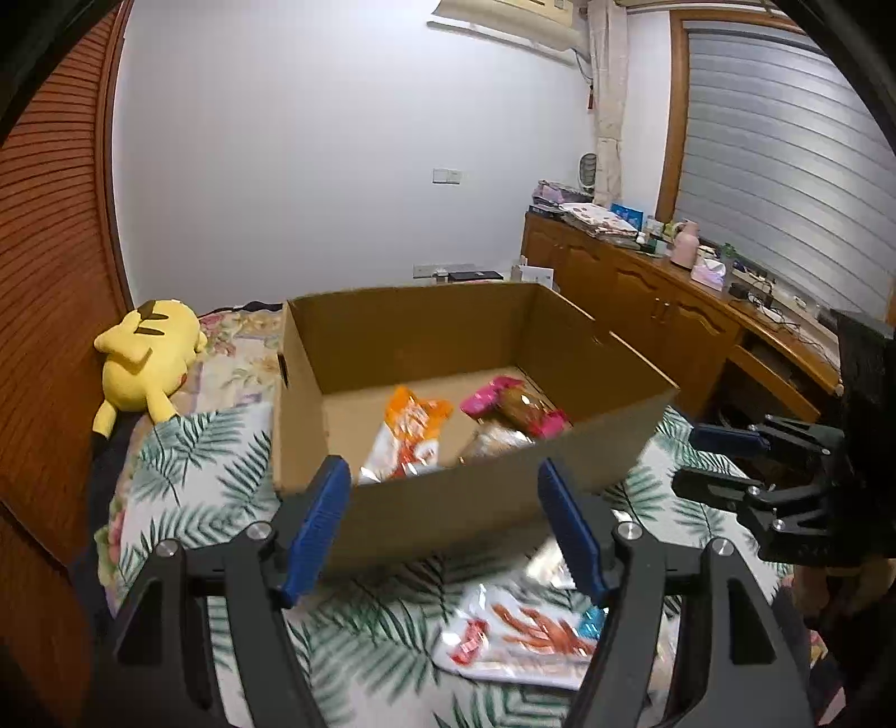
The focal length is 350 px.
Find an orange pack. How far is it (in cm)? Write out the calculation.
Position in the image: (409, 432)
Edges: (378, 432), (438, 453)
Apparent span = sqrt((438 - 378)^2 + (453 - 432)^2) = 64 px
Physical span ≈ 6.1 cm
Depth = focal length * physical span / apparent span = 350 * 6.1 / 64 = 33.4 cm
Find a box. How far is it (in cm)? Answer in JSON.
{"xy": [493, 493], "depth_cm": 20.8}
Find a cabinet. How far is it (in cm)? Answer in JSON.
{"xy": [661, 314], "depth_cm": 131.4}
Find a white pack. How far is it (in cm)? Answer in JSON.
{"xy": [521, 639], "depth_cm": 17.9}
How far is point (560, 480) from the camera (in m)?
0.100
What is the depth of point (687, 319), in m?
1.186
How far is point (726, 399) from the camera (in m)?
1.173
